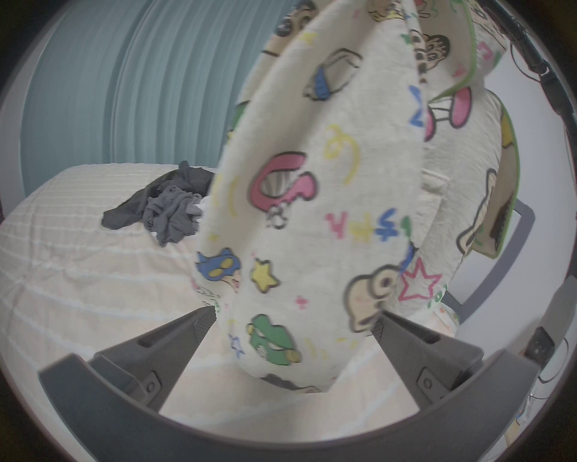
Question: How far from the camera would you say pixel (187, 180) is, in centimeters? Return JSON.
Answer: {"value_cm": 44.4}

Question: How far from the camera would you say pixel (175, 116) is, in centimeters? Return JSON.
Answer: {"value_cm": 90.4}

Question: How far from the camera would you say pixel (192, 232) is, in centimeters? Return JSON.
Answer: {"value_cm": 37.2}

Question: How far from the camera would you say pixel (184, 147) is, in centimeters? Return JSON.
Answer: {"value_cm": 107.8}

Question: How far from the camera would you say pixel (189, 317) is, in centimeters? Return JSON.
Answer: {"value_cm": 6.8}

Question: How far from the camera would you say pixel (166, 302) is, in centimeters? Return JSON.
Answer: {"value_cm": 20.7}

